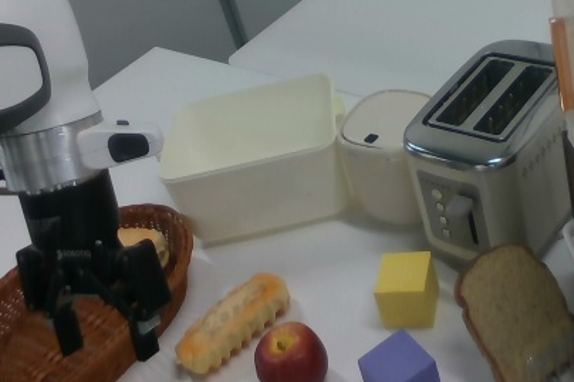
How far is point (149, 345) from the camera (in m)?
0.734
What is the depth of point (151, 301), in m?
0.717
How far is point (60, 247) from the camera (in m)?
0.712
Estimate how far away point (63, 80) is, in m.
0.698
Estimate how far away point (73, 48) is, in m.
0.707
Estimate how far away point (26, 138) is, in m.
0.688
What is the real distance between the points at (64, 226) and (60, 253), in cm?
5.3
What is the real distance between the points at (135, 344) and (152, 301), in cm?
4.5
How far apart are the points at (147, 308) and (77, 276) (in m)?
0.070
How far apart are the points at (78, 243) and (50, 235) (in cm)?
2.4
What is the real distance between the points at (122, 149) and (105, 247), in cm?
8.5
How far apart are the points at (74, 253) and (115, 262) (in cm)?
4.1
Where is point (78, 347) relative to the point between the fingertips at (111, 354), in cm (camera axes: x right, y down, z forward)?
-3.7, 0.1, 2.4
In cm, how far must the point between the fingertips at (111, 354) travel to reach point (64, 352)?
4.8
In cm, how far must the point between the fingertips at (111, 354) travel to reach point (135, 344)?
5.0
